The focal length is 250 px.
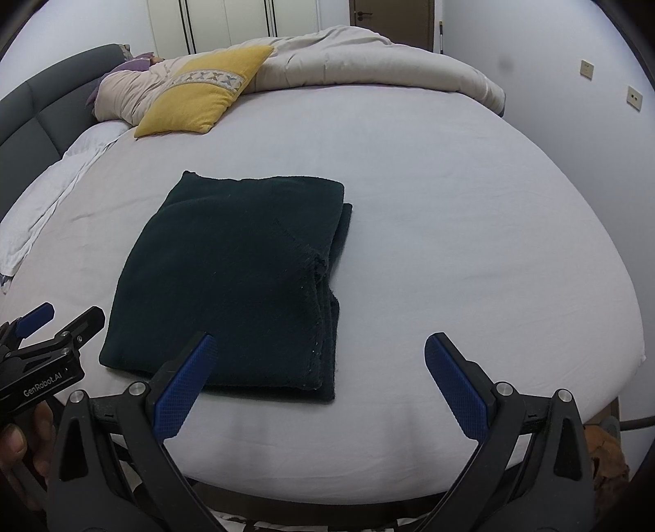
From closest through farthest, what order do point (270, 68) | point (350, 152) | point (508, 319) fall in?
point (508, 319)
point (350, 152)
point (270, 68)

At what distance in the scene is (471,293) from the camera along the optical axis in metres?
0.251

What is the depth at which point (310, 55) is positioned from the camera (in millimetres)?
634

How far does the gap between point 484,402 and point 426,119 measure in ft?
2.103

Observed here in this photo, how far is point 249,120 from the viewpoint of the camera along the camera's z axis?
0.562 m

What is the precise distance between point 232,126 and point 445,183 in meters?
0.523

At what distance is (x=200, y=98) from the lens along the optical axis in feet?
1.781

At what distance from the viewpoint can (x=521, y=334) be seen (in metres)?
0.217

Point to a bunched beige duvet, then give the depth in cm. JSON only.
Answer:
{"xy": [369, 61], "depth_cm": 62.7}

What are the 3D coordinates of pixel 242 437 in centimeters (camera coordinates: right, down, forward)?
(-7.3, 14.5, 17.7)

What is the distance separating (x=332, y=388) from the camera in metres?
0.195

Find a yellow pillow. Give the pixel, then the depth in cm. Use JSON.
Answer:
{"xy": [201, 94], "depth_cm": 54.3}

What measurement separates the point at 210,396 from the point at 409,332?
0.199m

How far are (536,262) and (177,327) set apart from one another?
0.449 meters

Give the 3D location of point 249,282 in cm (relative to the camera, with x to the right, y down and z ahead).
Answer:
(-7.6, 1.3, 24.0)

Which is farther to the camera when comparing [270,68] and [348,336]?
[270,68]

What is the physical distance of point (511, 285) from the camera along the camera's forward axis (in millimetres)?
254

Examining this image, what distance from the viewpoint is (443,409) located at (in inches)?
7.26

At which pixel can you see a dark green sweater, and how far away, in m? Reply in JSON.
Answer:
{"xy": [229, 282], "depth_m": 0.240}

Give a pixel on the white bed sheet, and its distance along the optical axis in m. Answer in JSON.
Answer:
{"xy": [450, 205], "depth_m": 0.335}

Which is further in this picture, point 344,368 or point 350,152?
point 350,152

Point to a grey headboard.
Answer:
(49,102)
